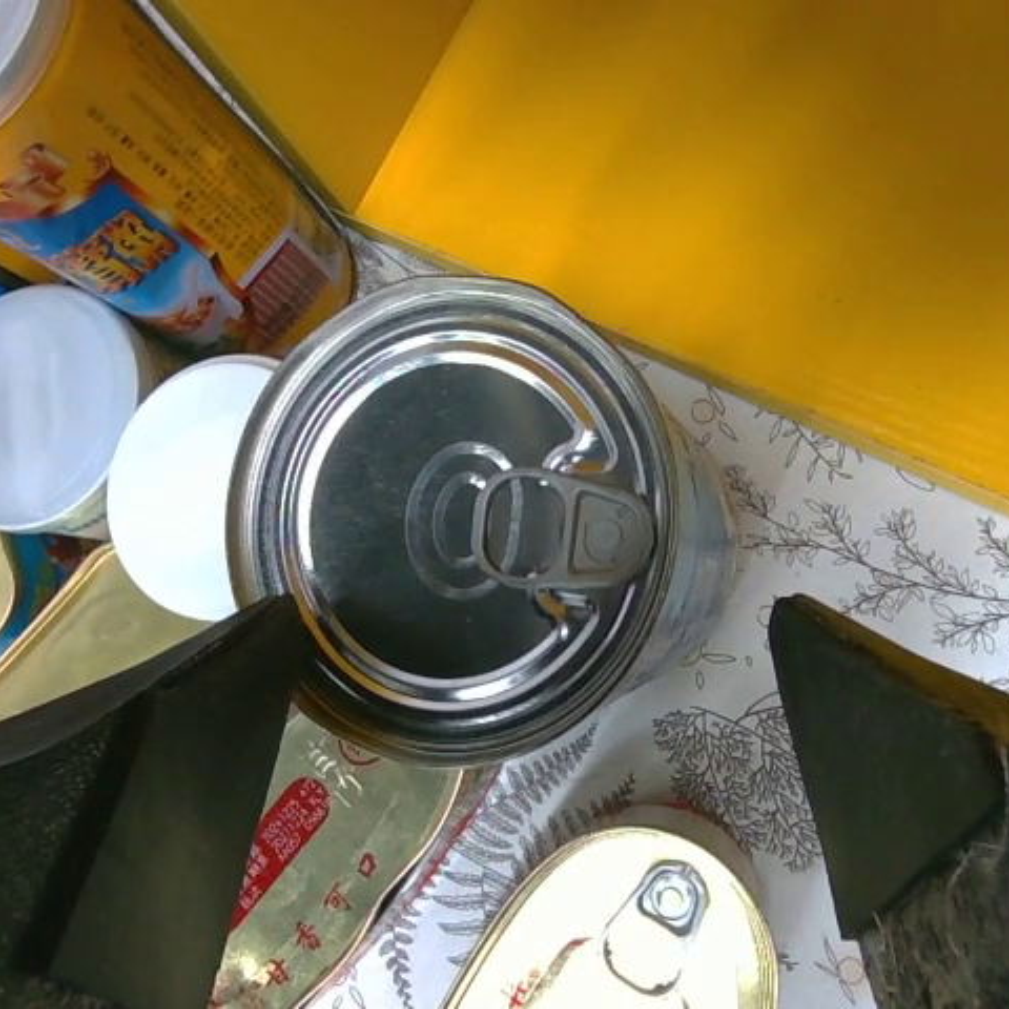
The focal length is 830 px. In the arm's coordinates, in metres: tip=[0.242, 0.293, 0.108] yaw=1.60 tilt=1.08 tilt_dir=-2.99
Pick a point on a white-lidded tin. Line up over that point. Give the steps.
White-lidded tin: at (36, 387)
Where the gripper would land: (537, 616)
Offset right in the image ≈ -0.145 m
Offset up in the image ≈ 0.065 m
Image right, in the arm's axes = (cos(yaw), sin(yaw)) = (cos(1.60), sin(1.60)) = (-0.029, 1.000)
Image up, in the arm's axes = (-sin(yaw), cos(yaw)) = (-1.000, -0.029)
Move = offset right · image right + offset up · image up = -0.145 · (-0.029, 1.000) + 0.065 · (-1.000, -0.029) = (-0.061, -0.147) m
Goal = tip + move = (0.242, 0.293) + (-0.061, -0.147) = (0.181, 0.146) m
Length of the move = √((-0.061)² + (-0.147)²) = 0.159 m
Lined up before the move (within 0.02 m)? 0.159 ≥ 0.02, so no
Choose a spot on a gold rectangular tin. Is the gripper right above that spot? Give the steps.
Gold rectangular tin: at (97, 629)
Where the gripper would land: (537, 616)
Offset right in the image ≈ -0.136 m
Offset up in the image ≈ 0.001 m
Image right, in the arm's axes = (cos(yaw), sin(yaw)) = (cos(1.60), sin(1.60)) = (-0.029, 1.000)
Image up, in the arm's axes = (-sin(yaw), cos(yaw)) = (-1.000, -0.029)
Move = offset right · image right + offset up · image up = -0.136 · (-0.029, 1.000) + 0.001 · (-1.000, -0.029) = (0.003, -0.136) m
Goal = tip + move = (0.242, 0.293) + (0.003, -0.136) = (0.245, 0.157) m
Length of the move = √(0.003² + (-0.136)²) = 0.136 m
Lined up (within 0.02 m)? 0.136 ≥ 0.02, so no
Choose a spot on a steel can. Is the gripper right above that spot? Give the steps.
Steel can: at (640, 915)
Where the gripper would land: (537, 616)
Offset right in the image ≈ 0.011 m
Offset up in the image ≈ -0.066 m
Image right, in the arm's axes = (cos(yaw), sin(yaw)) = (cos(1.60), sin(1.60)) = (-0.029, 1.000)
Image up, in the arm's axes = (-sin(yaw), cos(yaw)) = (-1.000, -0.029)
Move = offset right · image right + offset up · image up = 0.011 · (-0.029, 1.000) + (-0.066) · (-1.000, -0.029) = (0.066, 0.013) m
Goal = tip + move = (0.242, 0.293) + (0.066, 0.013) = (0.308, 0.306) m
Length of the move = √(0.066² + 0.013²) = 0.067 m
Lined up (within 0.02 m)? 0.067 ≥ 0.02, so no
